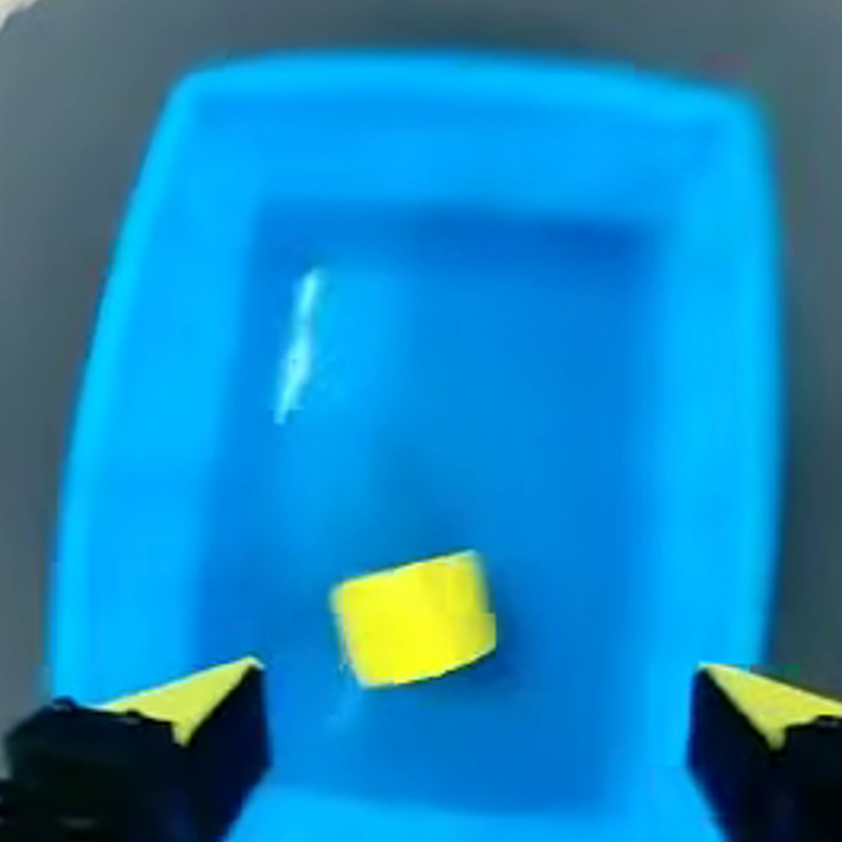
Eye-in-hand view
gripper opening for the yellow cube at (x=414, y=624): 39 mm
